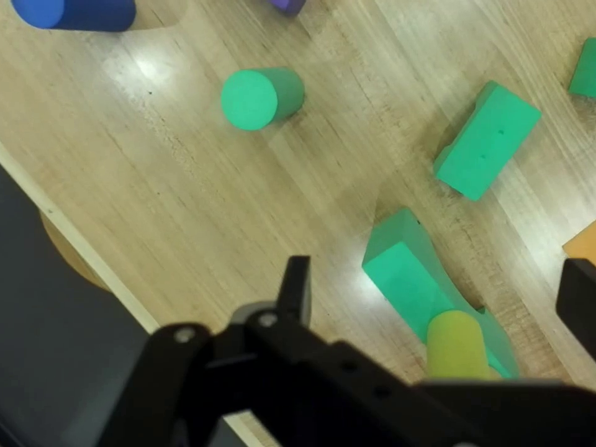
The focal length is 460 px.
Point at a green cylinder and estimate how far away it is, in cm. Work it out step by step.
Position in the image: (262, 97)
Opposite edges: (259, 68), (265, 126)
Size in pixels = √((265 − 259)² + (126 − 68)²) = 58 px
Real size ≈ 3.6 cm
Depth = focal length × real size / size in pixels = 460 × 3.6 / 58 = 28.6 cm
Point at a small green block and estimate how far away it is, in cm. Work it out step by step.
Position in the image: (472, 160)
Opposite edges: (454, 189), (516, 95)
Size in pixels = √((516 − 454)² + (189 − 95)²) = 113 px
Real size ≈ 7.4 cm
Depth = focal length × real size / size in pixels = 460 × 7.4 / 113 = 30.1 cm
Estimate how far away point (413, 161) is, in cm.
36.6
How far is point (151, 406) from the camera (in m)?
0.084
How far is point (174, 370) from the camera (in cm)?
9.4
